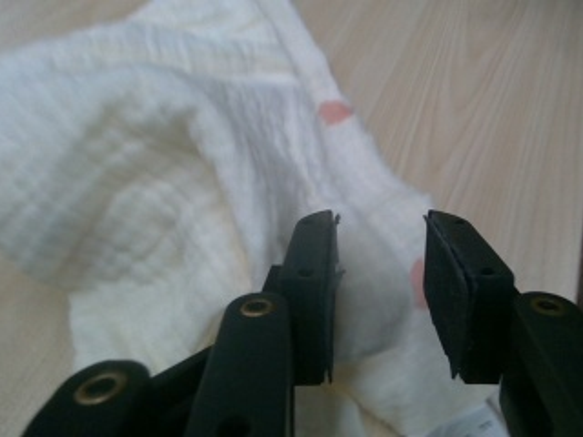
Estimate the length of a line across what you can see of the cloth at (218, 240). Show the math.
Real size ≈ 13.0 cm
Endpoints: (72, 343), (368, 136)
Apparent size = √((368 − 72)² + (343 − 136)²) = 361 px
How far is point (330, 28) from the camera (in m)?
0.209
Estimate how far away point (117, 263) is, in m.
0.114
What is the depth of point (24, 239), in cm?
9.8
